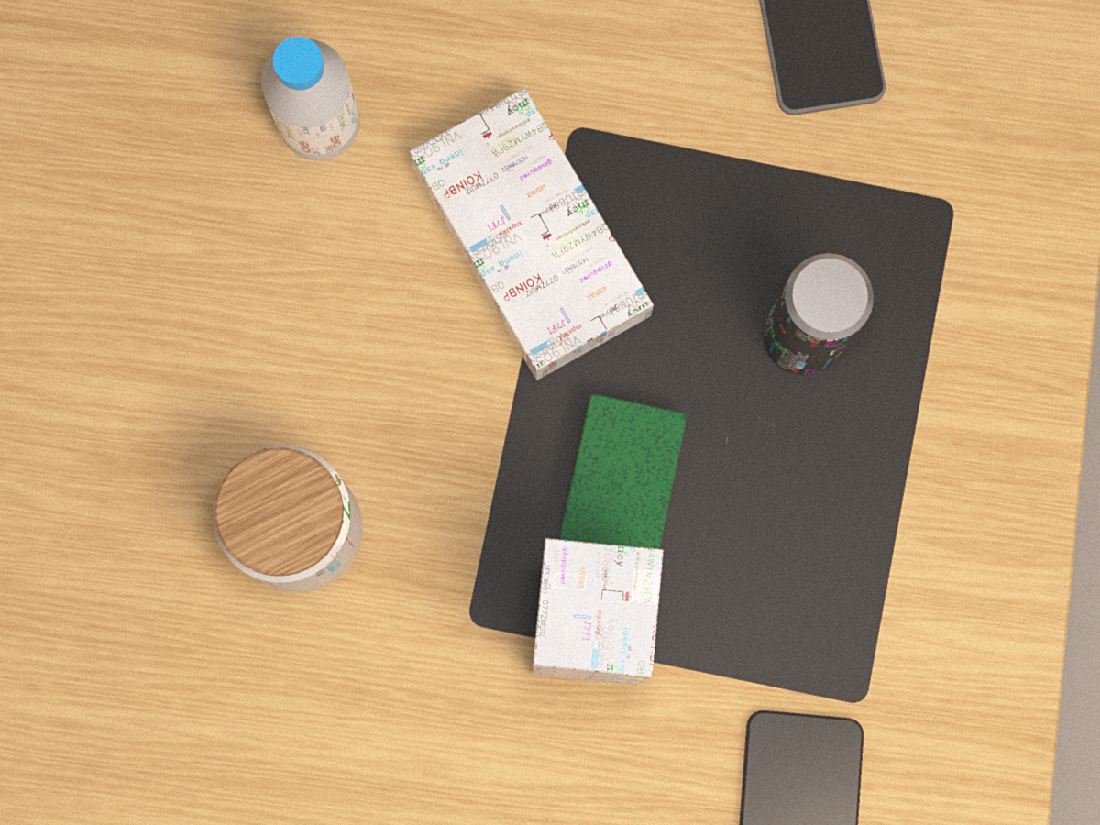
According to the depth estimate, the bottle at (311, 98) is 1.30 m from the camera.
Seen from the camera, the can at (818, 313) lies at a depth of 1.25 m.
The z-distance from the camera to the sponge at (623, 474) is 1.34 m.
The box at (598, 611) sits 1.17 m from the camera.
